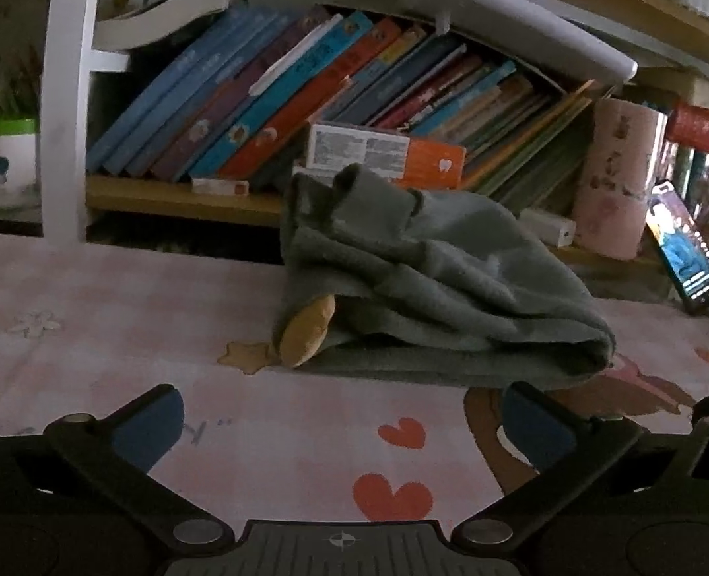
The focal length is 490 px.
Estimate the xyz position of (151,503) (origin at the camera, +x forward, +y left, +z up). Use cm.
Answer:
(6.4, 3.0, -3.3)

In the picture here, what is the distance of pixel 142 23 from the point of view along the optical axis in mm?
361

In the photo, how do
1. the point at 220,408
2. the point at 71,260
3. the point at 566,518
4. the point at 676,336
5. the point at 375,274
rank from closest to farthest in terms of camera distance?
the point at 566,518 < the point at 220,408 < the point at 375,274 < the point at 71,260 < the point at 676,336

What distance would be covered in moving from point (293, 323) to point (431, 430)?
0.09 meters

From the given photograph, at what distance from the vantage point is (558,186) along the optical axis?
505mm

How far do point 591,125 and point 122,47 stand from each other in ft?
1.55

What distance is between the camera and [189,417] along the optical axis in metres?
0.22

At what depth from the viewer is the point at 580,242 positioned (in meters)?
0.48

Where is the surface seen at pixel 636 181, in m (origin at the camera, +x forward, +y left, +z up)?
(0.429, -0.284, 0.105)

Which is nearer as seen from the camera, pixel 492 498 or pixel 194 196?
pixel 492 498

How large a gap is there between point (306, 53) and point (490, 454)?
1.256 ft

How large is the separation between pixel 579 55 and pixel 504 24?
2.98 inches

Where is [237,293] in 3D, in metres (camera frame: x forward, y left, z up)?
(0.352, 0.085, -0.005)

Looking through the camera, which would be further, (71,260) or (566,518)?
(71,260)

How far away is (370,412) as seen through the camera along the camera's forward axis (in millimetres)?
249

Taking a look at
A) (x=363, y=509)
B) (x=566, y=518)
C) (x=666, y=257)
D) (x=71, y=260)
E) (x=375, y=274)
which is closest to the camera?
(x=566, y=518)

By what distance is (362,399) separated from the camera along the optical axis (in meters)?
0.26

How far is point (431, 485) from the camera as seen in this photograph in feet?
0.67

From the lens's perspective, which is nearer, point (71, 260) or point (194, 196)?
point (71, 260)

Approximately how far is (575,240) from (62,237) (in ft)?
1.66

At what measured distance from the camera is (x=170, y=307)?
31.6 cm

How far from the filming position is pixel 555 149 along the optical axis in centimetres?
49.7

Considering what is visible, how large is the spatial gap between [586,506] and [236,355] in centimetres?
23.7
